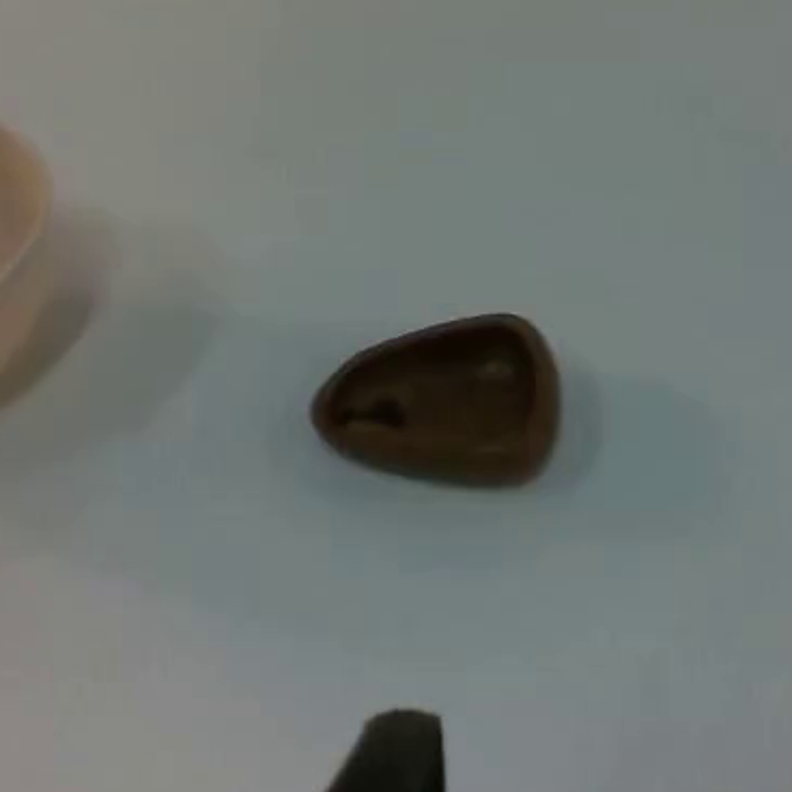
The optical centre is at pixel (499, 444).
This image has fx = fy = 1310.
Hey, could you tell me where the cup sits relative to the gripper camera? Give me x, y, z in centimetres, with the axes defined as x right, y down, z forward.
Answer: (-2.2, -1.9, 51.2)
